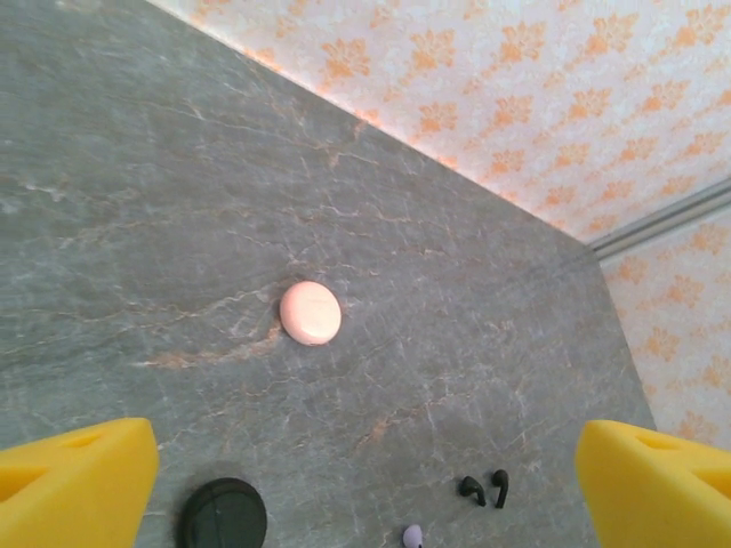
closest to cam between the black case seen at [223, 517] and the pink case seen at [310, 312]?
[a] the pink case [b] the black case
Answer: b
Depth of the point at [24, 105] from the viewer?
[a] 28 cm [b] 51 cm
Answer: a
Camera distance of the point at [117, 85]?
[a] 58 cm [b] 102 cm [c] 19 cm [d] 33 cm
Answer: d
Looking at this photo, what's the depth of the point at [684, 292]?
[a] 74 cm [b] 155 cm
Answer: a
